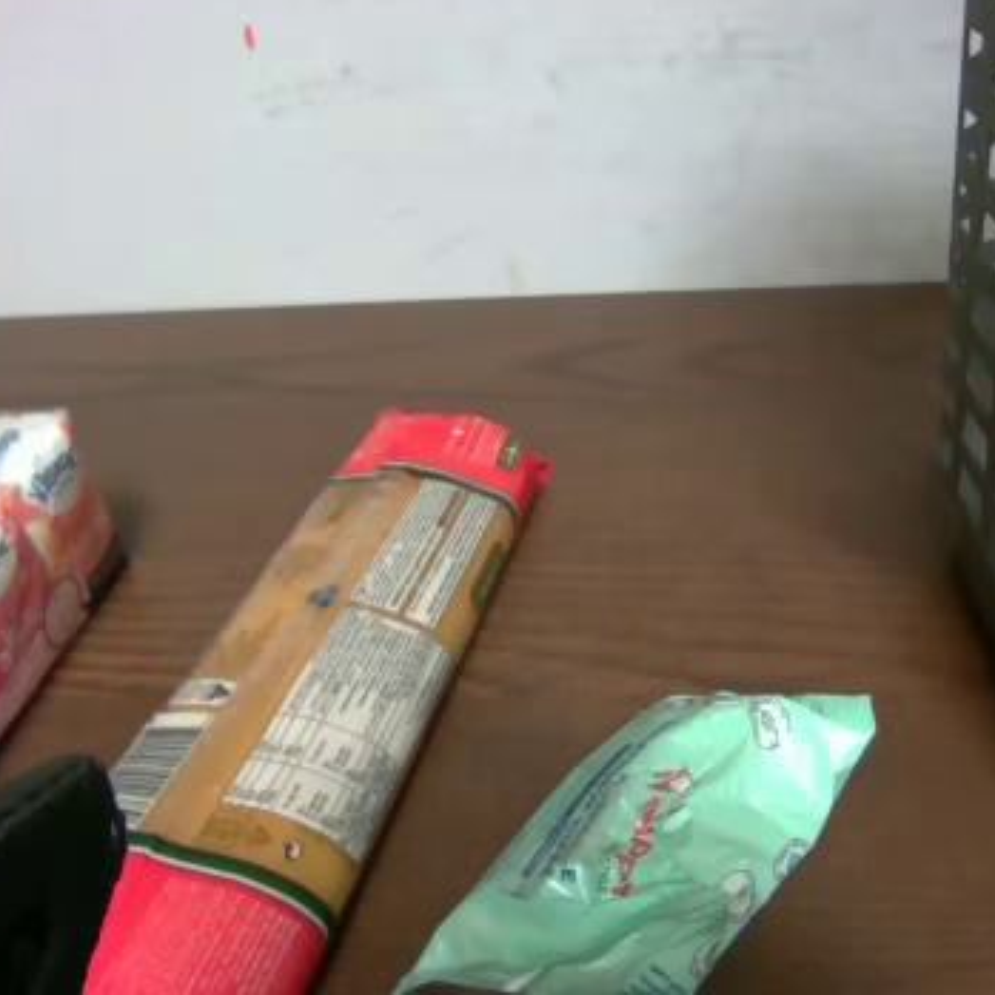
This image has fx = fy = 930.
If you cut out the mint-green packet at column 654, row 853 and the long red-ended pasta packet at column 260, row 768 and pasted them in a row reversing their left-to-right order, which would be leftmost, the mint-green packet at column 654, row 853 or the long red-ended pasta packet at column 260, row 768?
A) the long red-ended pasta packet
B) the mint-green packet
Answer:
B
Suppose the mint-green packet at column 654, row 853 gets flicked horizontally so it leaves the picture as soon as possible. Does it go left or right?
A) right
B) left
Answer:
A
In a sideways sweep starting at the far right edge of the camera view, does the gripper line up with the long red-ended pasta packet at column 260, row 768 before or after its current spot?
A) before
B) after
Answer:
B
